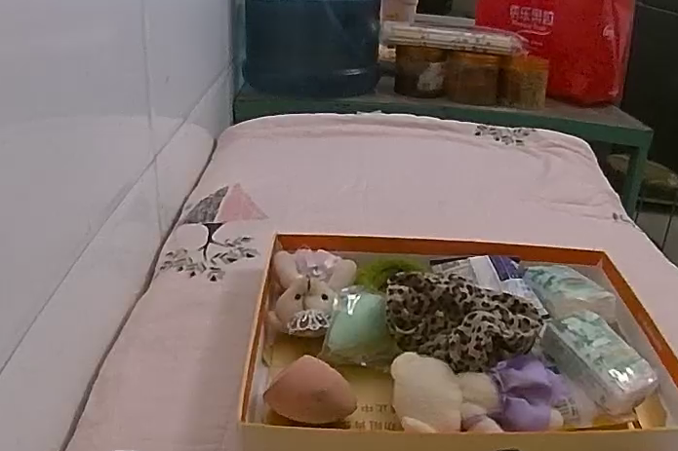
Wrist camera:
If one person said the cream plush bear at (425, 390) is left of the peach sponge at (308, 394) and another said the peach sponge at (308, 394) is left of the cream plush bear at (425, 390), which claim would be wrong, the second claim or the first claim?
the first claim
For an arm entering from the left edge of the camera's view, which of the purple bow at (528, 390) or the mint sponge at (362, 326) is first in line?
the mint sponge
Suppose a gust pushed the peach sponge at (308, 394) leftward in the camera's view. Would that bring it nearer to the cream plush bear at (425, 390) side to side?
no
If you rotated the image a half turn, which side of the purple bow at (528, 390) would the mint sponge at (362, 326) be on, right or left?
right
